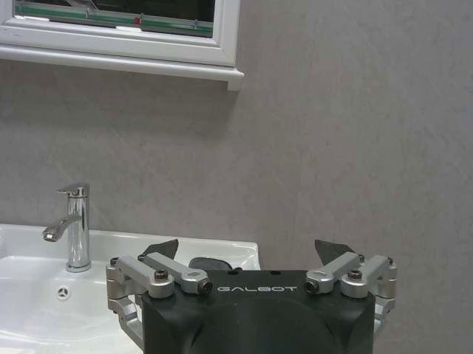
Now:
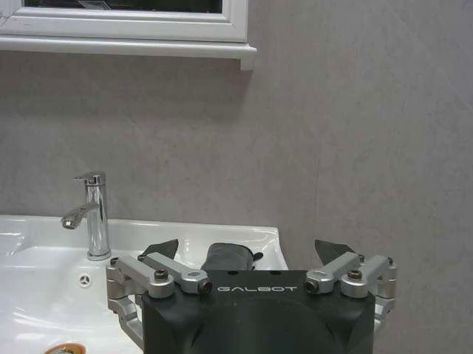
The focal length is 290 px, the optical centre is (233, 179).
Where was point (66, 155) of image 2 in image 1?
[49, 165]
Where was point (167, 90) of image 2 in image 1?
[154, 105]
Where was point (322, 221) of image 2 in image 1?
[300, 237]
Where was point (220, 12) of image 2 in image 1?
[210, 36]
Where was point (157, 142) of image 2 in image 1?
[142, 156]
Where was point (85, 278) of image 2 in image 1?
[63, 290]
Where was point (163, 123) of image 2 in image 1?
[149, 137]
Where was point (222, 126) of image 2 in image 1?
[207, 143]
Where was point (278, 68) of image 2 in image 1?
[264, 90]
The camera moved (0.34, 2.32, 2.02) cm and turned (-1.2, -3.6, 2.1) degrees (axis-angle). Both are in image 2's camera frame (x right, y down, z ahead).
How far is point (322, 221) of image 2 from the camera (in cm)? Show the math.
Same point in image 1: (300, 237)
Lens distortion: small
With the camera's turn undone = (300, 237) rotated by (1.2, 3.6, -2.1) degrees = (321, 229)
Shift in y = 229 − 221 = 8 px, too small to triangulate
Depth by eye ≈ 69.7 cm
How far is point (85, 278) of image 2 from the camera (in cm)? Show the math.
Same point in image 1: (63, 290)
Lens distortion: small
With the camera's turn undone = (63, 290) rotated by (1.2, 3.6, -2.1) degrees = (92, 285)
Shift in x = 92 − 85 = 7 px, too small to triangulate
Depth by eye ≈ 58.8 cm
